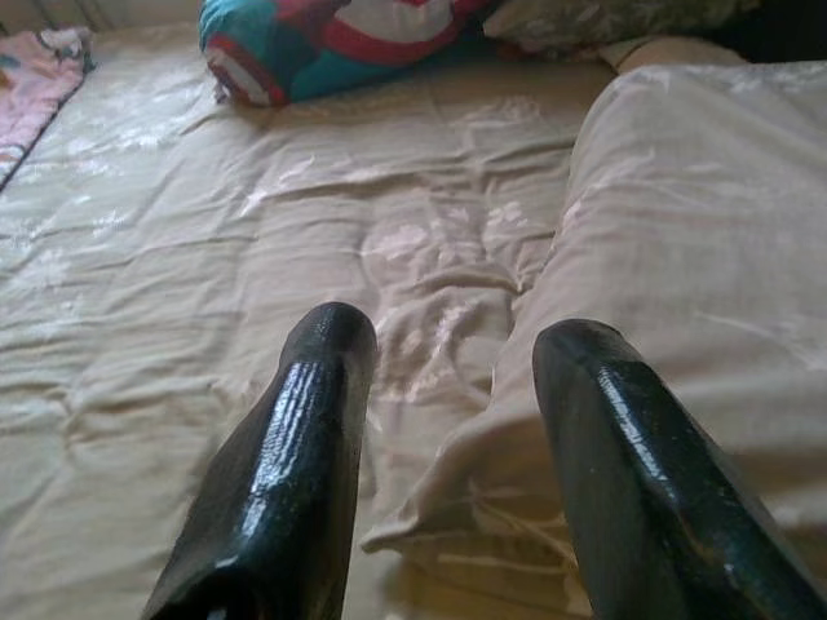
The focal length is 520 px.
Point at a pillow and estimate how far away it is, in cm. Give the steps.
Pixel: (561, 26)
Edges: (485, 27), (717, 27)
Span in pixels = 717 − 485 = 232 px
True span ≈ 35.7 cm
Distance from the camera = focal length × true span ÷ span in pixels = 520 × 35.7 ÷ 232 = 80.0 cm
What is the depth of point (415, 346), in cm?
45.4
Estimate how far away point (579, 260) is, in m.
0.375
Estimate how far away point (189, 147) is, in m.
0.762
